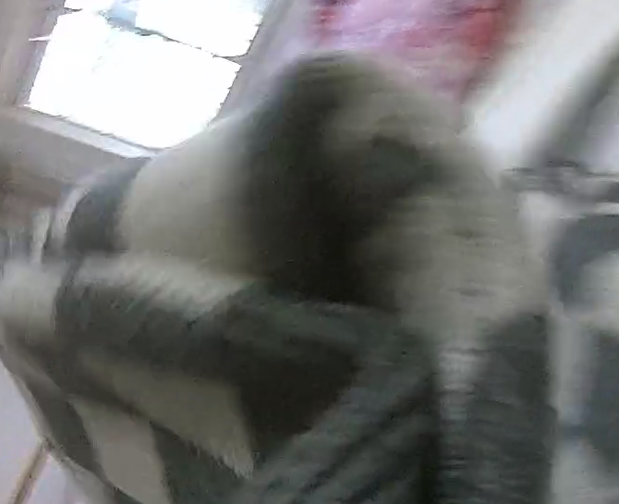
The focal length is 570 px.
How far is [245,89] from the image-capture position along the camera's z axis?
3243 millimetres

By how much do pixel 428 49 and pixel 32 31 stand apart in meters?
3.271

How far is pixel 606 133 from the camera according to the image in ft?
1.013

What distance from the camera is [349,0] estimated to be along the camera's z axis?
33.53 inches

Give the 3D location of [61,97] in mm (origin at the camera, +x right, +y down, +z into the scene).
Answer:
(-1563, -1044, 3300)

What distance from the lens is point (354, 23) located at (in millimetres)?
786

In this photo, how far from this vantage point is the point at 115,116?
336.1cm

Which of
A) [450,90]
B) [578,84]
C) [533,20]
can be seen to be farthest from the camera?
[450,90]

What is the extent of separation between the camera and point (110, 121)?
336.6 cm

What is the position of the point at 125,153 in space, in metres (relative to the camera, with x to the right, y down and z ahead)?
(-1.106, -0.627, 3.302)

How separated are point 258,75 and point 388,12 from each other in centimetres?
267.2

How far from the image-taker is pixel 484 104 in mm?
530

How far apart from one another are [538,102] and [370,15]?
388 mm

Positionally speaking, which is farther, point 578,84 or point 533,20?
point 533,20

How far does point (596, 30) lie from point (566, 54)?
0.039 meters

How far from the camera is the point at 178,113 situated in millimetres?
3369

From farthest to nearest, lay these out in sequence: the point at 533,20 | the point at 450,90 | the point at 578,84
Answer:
the point at 450,90
the point at 533,20
the point at 578,84

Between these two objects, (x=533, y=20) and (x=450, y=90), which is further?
(x=450, y=90)

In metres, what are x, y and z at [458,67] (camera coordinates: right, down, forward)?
(0.164, -0.221, 0.625)

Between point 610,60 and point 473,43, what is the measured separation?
31.6cm

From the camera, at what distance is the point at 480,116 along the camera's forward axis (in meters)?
0.525

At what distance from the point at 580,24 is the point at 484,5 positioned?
262 mm
